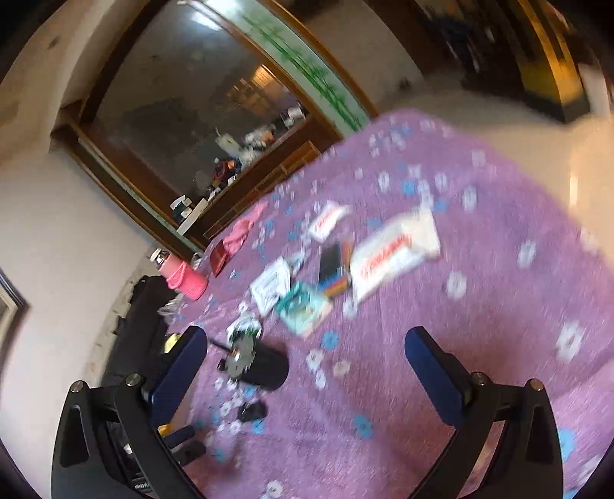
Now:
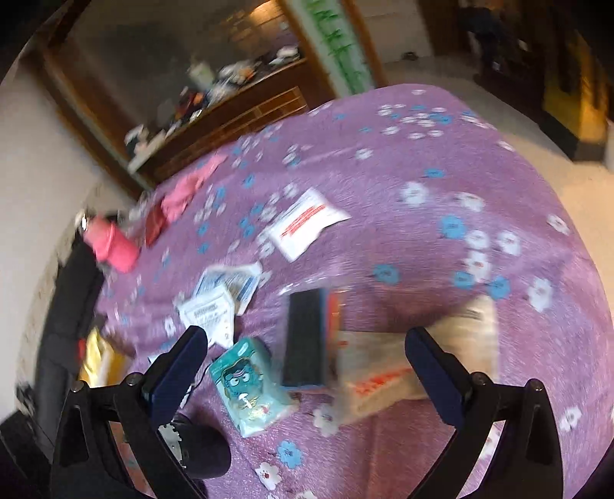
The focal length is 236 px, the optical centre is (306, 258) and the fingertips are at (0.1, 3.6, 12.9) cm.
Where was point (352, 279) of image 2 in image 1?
[356, 232]
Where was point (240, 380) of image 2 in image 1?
[296, 301]
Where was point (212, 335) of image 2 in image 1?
[276, 292]
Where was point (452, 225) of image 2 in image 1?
[407, 185]
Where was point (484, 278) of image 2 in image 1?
[430, 204]
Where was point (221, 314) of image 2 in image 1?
[281, 278]
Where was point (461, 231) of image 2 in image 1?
[413, 186]
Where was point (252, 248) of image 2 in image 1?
[298, 243]
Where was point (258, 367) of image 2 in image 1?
[306, 290]
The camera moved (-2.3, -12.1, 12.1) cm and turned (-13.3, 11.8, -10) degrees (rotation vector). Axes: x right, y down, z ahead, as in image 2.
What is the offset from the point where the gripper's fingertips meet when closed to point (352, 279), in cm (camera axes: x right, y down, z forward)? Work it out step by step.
Match in image 1: (356, 232)
Lens distortion: small
Without the rotation = (356, 232) rotated by (13.3, -11.8, 10) degrees = (317, 181)
Disparity in y = 181 - 279 = -98 px
Pixels from centre = 181 - 258 = -77 px
Depth = (focal length * move down - pixels from centre * move ahead) / disparity = (236 * (-12.1) - (-77) * 12.1) / (-98) = (-2855.6 - (-931.7)) / (-98) = -1923.9 / (-98) = 19.6 cm
Right of the camera: about 4.0 cm
Down from the camera: about 1.8 cm
From the fingertips = (right, down, depth) - fingertips = (4.0, 1.8, 19.6) - (0.1, 3.6, 12.9) = (3.9, -1.8, 6.7) cm
Between the fingers? no
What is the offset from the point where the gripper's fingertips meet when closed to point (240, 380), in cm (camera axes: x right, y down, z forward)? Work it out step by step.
Match in image 1: (296, 301)
Lens distortion: too large to triangulate
Depth: about 17.0 cm
Right of the camera: about -5.4 cm
Down from the camera: about 10.0 cm
From the fingertips = (right, down, depth) - fingertips = (-5.4, 10.0, 17.0) - (0.1, 3.6, 12.9) = (-5.5, 6.4, 4.1) cm
Between the fingers? no
